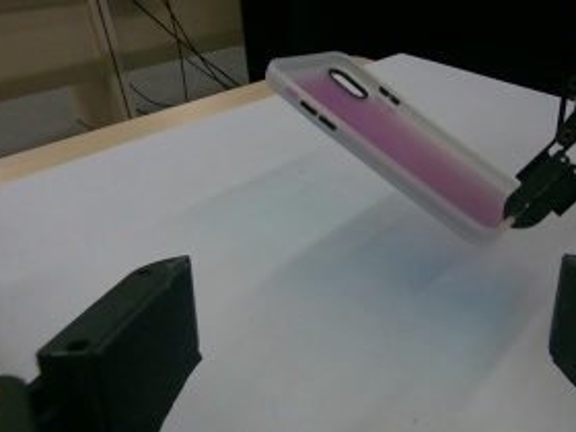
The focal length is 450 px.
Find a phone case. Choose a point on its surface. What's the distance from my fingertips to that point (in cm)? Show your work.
Where the fingertips would meet: at (376, 276), depth ~ 11.4 cm
Phone case: at (387, 132), depth ~ 24.5 cm
Ahead = object depth - fingertip depth = 24.5 - 11.4 = 13.1 cm
Right of the fingertips ~ 1.8 cm
Down from the fingertips ~ -7.0 cm
Distance = sqrt(ahead**2 + right**2 + down**2) = sqrt(13.1**2 + 1.8**2 + (-7.0)**2) = 15.0 cm
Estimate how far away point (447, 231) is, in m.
0.330
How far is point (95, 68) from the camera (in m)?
1.508
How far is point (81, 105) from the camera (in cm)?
192.0
